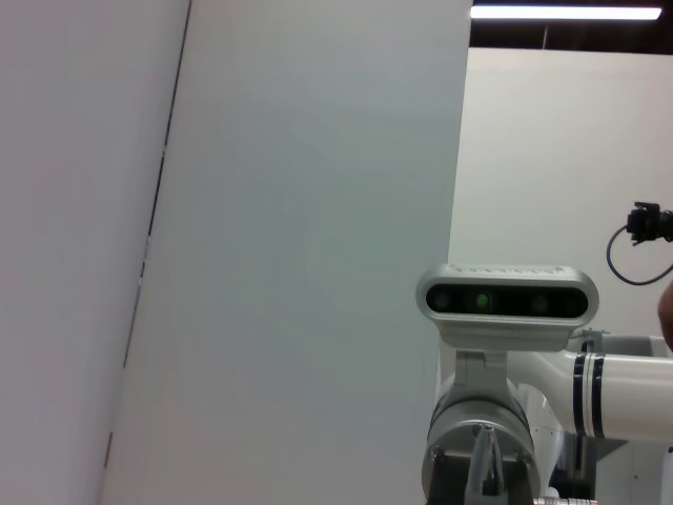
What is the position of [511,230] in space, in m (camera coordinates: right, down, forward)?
(0.698, -0.093, 2.466)

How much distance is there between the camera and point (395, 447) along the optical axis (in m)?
0.770

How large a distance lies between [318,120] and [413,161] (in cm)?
14.3

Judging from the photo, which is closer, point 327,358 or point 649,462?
point 327,358

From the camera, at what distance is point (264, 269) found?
84.0 cm

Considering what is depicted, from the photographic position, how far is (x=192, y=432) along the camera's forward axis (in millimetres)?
806

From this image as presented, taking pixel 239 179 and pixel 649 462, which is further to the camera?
pixel 649 462

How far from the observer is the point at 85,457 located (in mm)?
757

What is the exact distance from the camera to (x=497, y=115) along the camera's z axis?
2529 mm

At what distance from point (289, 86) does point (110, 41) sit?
0.861ft

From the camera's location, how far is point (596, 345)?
1.899 metres

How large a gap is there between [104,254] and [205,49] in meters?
0.347

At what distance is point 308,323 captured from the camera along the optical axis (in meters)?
0.817

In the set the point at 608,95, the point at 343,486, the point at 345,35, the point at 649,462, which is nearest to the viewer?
the point at 343,486

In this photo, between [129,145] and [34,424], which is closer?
[34,424]

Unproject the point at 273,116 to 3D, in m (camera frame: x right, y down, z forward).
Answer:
(-0.077, -0.191, 0.883)

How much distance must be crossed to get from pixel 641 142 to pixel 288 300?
207.1 centimetres

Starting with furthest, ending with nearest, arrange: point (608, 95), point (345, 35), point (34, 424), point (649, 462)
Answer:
point (608, 95) > point (649, 462) > point (345, 35) > point (34, 424)

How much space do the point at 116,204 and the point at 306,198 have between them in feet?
0.789

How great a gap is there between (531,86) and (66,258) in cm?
223.9

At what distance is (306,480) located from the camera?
775 millimetres

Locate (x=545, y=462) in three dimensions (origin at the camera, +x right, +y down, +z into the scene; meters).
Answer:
(0.577, 0.556, 1.732)

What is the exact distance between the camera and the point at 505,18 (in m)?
3.525
